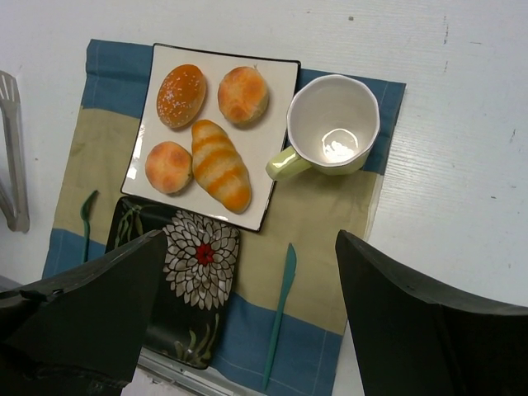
Question: The bread at 182,91 - right of the hand or not? Write 1 for yes and 0 for no.
Answer: 0

Question: The bread at 182,91 — how far ahead of the fingertips along the approach axis, in millimeters?
Answer: ~278 mm

Question: How far to the side of the end effector does the mug lie, in millimeters?
Answer: right: 81 mm

Question: Where does the teal knife at 290,266 sit, left or right, with respect to the gripper?
Answer: right

Question: Which way should the end effector shift to line up with the black floral plate at 202,252, left or right?
Answer: left

Question: How far apart are the jaw tips and the white plate at 257,143, in millimeters?
Answer: ~274 mm

